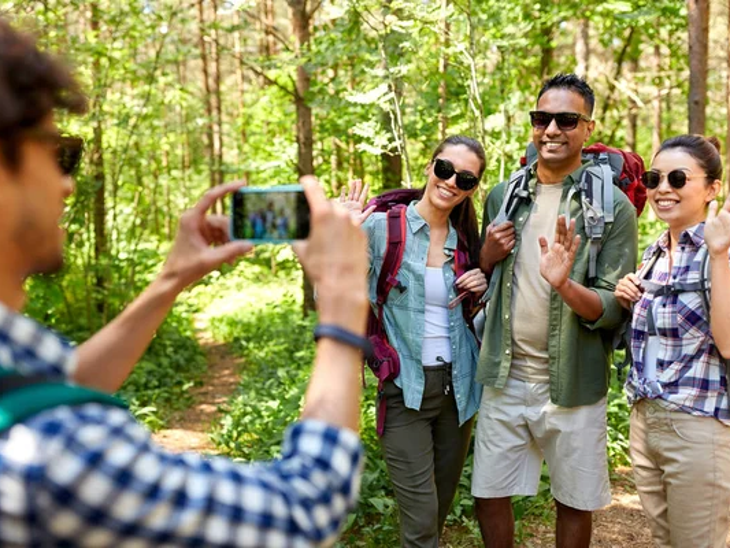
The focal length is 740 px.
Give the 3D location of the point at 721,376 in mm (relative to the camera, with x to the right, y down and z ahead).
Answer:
(1499, 430, 3110)

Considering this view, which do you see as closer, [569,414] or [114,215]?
[569,414]

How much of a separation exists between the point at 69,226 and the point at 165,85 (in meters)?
3.90

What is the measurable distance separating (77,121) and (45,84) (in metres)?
8.52

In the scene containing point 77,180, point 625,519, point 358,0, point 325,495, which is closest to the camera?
point 325,495

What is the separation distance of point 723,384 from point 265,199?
239 centimetres

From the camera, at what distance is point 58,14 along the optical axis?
301 inches

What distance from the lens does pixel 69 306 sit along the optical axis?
32.9 ft

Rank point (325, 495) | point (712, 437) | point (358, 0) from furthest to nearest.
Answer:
point (358, 0) → point (712, 437) → point (325, 495)

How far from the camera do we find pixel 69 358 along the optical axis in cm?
108

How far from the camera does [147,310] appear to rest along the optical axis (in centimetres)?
160

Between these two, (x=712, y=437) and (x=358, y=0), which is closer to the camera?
(x=712, y=437)

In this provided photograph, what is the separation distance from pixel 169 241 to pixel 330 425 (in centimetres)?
2066

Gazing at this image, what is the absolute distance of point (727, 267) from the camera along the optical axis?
9.47ft

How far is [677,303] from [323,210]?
2.36 meters

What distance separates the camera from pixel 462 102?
821 centimetres

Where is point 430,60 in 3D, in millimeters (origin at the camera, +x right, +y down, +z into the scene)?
(680, -2202, 7615)

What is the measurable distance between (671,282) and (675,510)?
0.99 m

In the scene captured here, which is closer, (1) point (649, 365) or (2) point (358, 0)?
(1) point (649, 365)

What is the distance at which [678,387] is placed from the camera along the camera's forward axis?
3154mm

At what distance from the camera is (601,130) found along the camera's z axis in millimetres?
11939

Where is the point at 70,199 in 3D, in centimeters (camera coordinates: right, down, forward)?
(-371, -94, 925)

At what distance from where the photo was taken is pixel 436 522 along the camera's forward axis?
3.65m
